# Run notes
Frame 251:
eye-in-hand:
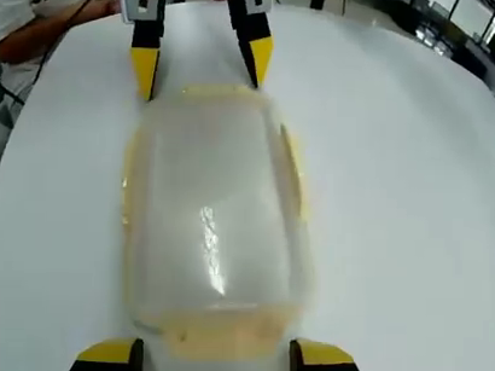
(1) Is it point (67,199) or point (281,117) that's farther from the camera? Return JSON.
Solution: {"result": "point (281,117)"}
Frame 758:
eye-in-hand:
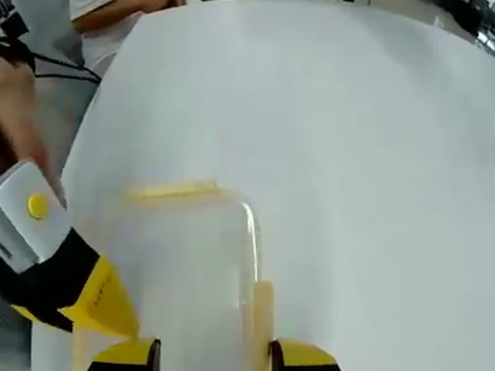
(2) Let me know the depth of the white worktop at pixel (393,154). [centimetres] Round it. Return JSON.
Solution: {"result_cm": 25}
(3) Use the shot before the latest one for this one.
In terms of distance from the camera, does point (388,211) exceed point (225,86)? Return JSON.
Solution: {"result": false}
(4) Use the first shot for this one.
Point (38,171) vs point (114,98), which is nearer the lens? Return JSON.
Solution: {"result": "point (38,171)"}
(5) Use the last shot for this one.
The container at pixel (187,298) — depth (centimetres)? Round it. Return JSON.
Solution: {"result_cm": 19}
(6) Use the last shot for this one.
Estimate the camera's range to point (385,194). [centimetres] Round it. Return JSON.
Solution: {"result_cm": 22}
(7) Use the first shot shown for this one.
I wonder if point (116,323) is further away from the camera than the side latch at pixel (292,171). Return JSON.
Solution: {"result": false}
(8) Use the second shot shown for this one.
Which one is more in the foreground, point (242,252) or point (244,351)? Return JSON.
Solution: {"result": "point (244,351)"}
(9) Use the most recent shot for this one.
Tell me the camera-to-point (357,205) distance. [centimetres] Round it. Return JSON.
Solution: {"result_cm": 22}
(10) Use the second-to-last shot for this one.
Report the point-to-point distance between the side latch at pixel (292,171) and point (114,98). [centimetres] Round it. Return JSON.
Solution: {"result_cm": 17}
